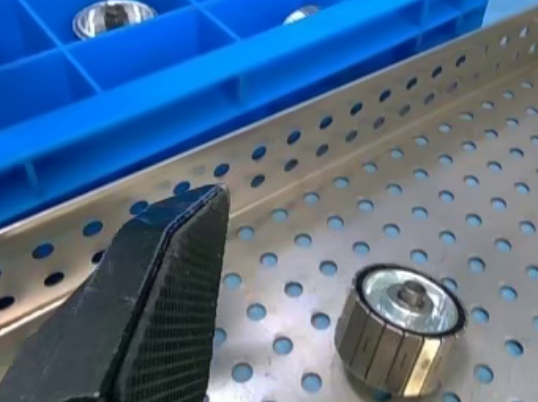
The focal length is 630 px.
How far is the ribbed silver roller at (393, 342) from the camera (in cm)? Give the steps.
Real size ≈ 3.7 cm
Opposite edges: (377, 387), (419, 274)
Size in pixels = √((419 - 377)² + (387 - 274)²) = 121 px
Depth = focal length × real size / size in pixels = 630 × 3.7 / 121 = 19.3 cm
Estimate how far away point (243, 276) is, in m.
0.209
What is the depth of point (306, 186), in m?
0.241
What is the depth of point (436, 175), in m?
0.251
